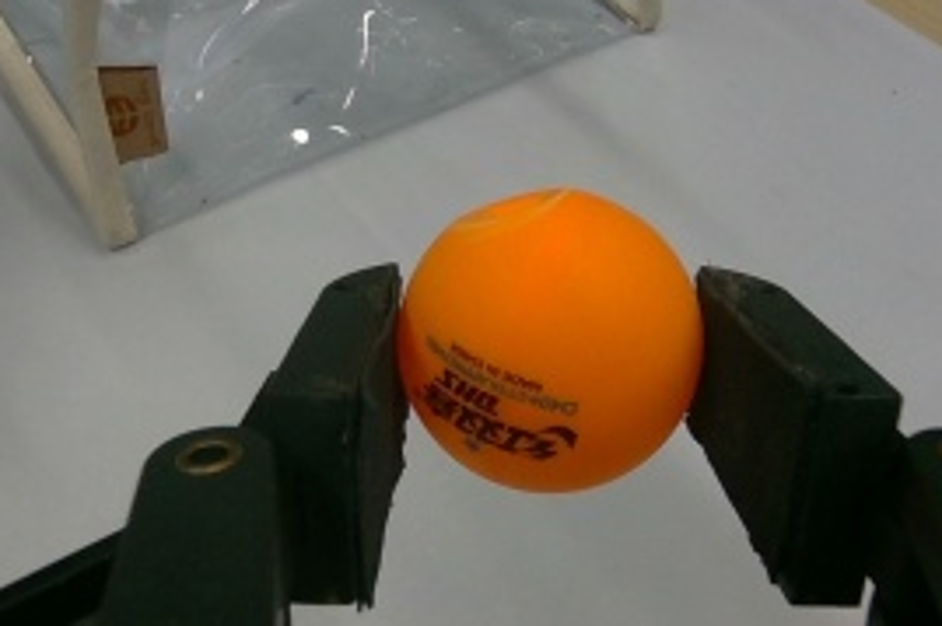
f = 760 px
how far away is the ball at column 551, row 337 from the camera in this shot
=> ~2.9 inches
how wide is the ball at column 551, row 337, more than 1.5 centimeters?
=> Yes
